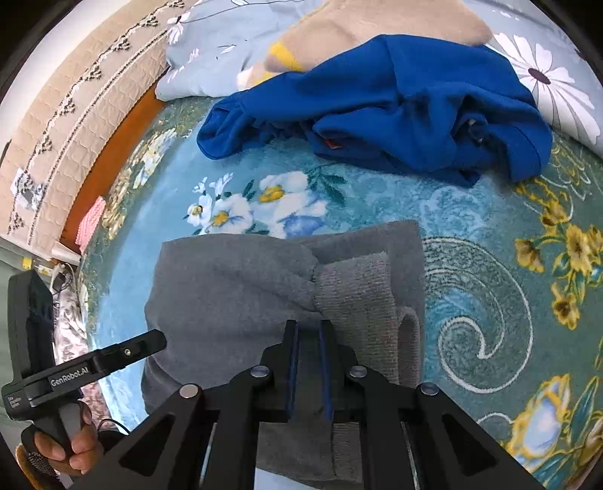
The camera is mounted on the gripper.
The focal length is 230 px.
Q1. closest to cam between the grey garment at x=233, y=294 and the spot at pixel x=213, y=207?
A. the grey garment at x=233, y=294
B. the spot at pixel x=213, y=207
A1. A

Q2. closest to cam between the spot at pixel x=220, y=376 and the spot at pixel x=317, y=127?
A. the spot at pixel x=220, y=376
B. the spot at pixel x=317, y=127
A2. A

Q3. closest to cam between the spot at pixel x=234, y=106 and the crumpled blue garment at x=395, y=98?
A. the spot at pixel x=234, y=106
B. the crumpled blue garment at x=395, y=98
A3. B

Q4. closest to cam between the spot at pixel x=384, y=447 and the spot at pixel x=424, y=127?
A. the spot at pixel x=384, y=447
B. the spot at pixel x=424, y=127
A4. A

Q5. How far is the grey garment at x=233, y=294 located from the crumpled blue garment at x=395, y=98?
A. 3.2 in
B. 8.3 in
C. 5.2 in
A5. B

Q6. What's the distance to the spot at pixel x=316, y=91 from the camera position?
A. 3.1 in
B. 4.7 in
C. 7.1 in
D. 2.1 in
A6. C

